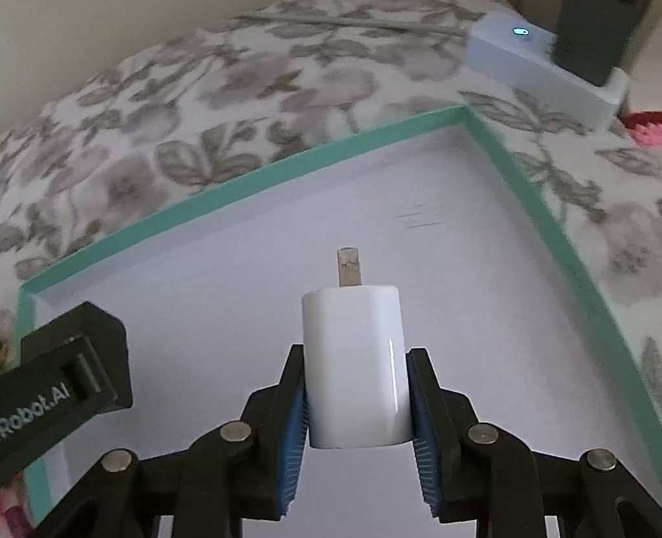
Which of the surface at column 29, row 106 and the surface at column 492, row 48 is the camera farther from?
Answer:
the surface at column 29, row 106
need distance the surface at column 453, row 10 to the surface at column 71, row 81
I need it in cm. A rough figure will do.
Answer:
43 cm
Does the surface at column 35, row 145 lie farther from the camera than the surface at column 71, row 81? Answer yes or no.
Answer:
no
